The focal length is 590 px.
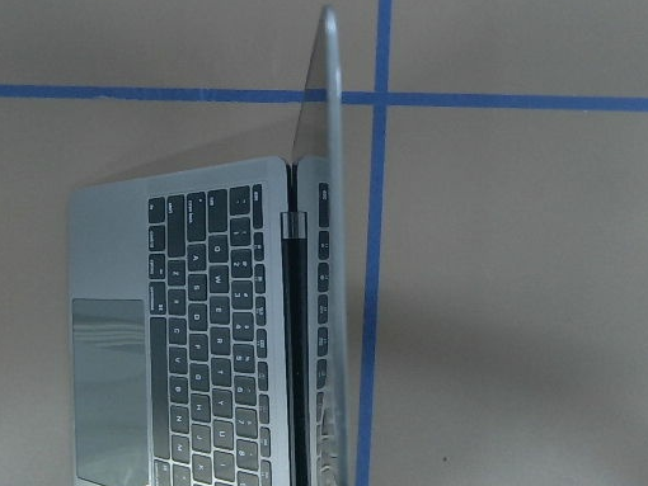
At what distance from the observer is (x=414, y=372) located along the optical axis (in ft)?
1.458

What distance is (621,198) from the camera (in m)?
0.437

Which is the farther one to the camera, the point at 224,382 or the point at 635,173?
the point at 635,173

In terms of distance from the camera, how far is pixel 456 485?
44.5cm

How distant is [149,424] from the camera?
43.3cm

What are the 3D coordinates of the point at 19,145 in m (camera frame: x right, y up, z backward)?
(-0.244, 0.079, -0.462)

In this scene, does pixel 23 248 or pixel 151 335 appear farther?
pixel 23 248

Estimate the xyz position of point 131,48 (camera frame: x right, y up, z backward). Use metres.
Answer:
(-0.151, 0.153, -0.456)

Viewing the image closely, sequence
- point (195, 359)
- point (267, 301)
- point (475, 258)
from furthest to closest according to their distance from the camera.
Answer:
point (475, 258) > point (195, 359) > point (267, 301)

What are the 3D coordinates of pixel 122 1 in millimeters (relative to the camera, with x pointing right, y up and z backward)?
(-159, 191, -456)

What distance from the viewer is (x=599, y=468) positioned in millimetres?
440

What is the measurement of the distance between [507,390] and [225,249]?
0.231 metres

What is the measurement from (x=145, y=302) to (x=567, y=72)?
1.164 feet

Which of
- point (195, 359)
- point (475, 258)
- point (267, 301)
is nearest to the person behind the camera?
point (267, 301)

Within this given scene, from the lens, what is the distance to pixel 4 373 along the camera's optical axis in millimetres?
464

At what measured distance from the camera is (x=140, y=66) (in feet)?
1.495

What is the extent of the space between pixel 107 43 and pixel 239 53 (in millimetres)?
107

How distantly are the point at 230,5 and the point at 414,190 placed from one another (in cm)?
20.2

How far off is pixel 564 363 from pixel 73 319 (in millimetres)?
376

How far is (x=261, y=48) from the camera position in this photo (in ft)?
1.477

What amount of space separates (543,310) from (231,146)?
26.3cm

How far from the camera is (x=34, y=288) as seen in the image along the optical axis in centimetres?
46.2
